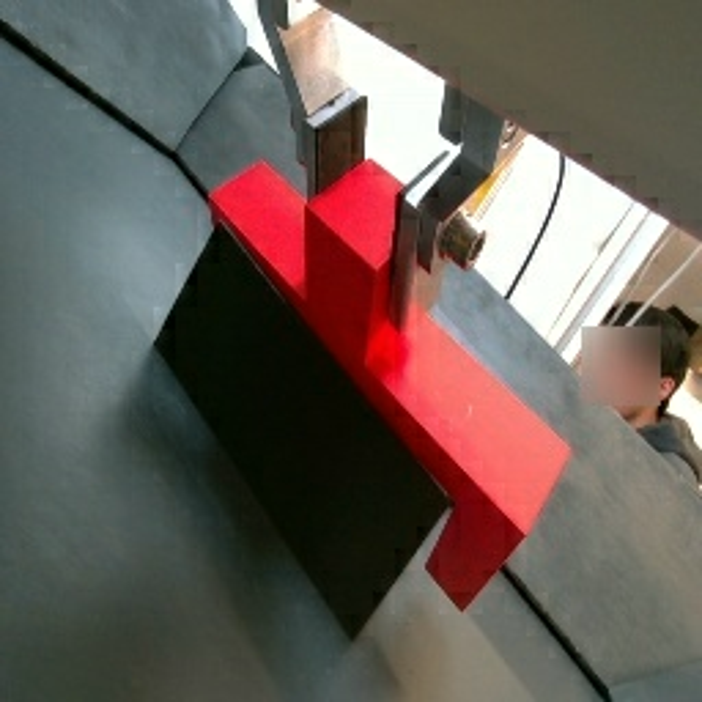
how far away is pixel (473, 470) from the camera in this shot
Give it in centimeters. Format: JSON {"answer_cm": 13.2}
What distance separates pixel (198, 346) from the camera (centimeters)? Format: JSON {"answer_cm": 17.1}
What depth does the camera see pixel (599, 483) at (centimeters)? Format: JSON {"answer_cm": 38.8}
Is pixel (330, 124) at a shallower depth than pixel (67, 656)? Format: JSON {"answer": false}
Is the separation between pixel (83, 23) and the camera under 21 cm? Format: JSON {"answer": false}
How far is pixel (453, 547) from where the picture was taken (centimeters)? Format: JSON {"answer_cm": 15.4}
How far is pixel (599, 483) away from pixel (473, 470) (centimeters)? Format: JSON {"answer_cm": 32.6}
